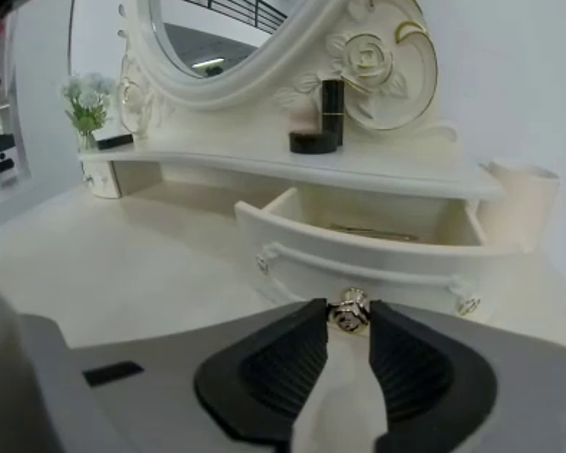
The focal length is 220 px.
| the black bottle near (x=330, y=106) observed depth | 0.213m. |
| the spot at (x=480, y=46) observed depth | 0.127m. |
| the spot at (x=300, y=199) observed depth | 0.197m. |
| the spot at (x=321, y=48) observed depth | 0.213m. |
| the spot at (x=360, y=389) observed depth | 0.110m. |
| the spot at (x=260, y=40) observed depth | 0.273m. |
